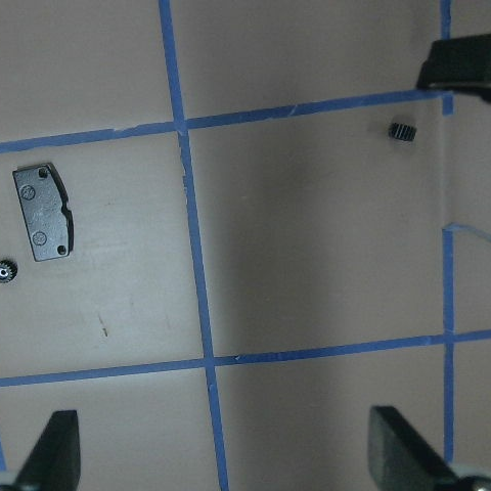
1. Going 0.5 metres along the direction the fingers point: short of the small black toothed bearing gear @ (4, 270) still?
no
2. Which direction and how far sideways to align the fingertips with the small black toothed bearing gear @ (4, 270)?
0.192 metres left
